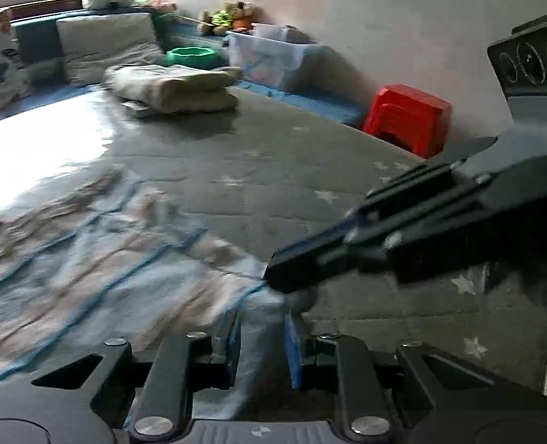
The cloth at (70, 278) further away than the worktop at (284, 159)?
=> no
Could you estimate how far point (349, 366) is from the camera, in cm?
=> Looks like 8.6 cm.
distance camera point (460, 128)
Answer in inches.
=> Around 61.5 in.
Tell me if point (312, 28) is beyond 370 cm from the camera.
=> no
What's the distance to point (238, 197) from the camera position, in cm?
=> Somewhere near 31.0 cm.
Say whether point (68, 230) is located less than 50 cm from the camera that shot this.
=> yes
